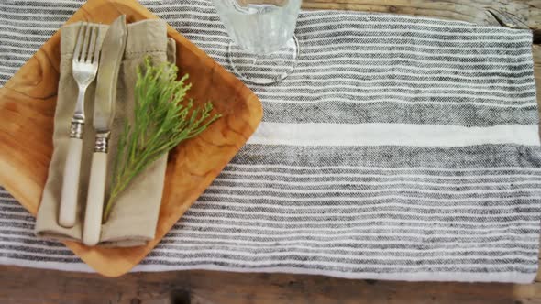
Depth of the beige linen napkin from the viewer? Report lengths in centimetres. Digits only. 66.4
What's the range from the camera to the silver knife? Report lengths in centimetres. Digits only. 66.1
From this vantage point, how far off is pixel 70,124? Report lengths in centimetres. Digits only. 67.4
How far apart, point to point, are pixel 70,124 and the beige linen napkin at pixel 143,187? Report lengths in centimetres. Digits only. 9.1
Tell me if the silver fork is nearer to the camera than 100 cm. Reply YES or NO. YES
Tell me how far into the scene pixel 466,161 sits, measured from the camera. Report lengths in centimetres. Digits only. 71.6
